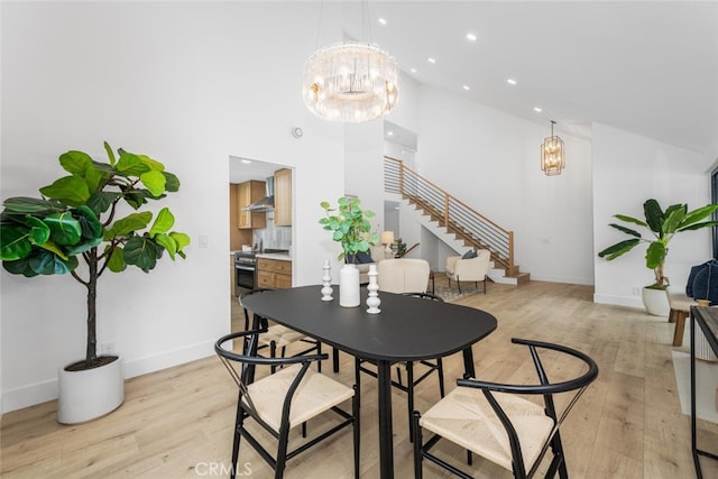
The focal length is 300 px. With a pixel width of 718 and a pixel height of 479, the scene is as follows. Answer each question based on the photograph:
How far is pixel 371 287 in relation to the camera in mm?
1719

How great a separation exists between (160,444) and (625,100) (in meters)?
5.55

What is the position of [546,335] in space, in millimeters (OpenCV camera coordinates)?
(2236, 1148, 3602)

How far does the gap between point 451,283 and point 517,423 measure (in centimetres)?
625

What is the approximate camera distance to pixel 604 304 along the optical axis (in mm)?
5004

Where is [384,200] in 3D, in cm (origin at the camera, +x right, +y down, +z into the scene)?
(70, -109, 842)

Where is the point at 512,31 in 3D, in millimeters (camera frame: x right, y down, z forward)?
(1646, -2231, 3254)

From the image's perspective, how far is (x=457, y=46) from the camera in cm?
417

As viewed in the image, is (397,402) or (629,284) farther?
(629,284)

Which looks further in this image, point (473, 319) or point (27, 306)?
point (27, 306)

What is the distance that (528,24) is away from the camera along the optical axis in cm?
299

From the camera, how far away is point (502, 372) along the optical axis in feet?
8.67

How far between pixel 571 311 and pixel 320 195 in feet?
13.9

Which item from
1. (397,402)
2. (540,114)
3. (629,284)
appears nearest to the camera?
(397,402)

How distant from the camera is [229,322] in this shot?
10.9ft

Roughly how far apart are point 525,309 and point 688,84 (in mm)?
3285

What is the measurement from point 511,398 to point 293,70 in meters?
4.20

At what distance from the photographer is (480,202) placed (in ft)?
28.0

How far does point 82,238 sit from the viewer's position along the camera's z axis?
5.83ft

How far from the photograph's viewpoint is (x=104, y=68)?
2.54 meters

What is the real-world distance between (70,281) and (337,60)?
274 cm

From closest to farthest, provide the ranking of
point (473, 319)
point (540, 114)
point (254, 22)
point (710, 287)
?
point (473, 319) < point (710, 287) < point (254, 22) < point (540, 114)
